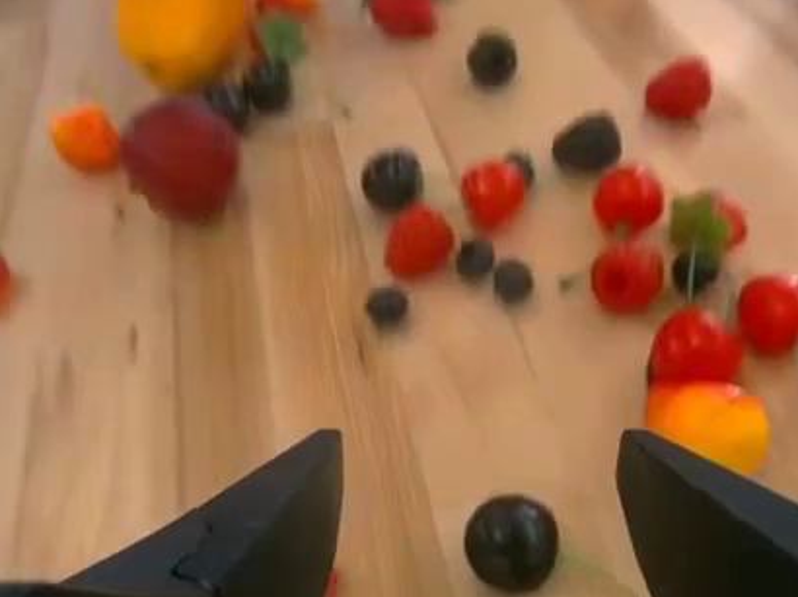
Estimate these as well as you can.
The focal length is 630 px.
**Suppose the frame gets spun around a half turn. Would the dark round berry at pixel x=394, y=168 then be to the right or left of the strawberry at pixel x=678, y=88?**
Right

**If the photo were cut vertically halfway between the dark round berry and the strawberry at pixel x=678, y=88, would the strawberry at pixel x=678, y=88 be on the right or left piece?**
Right

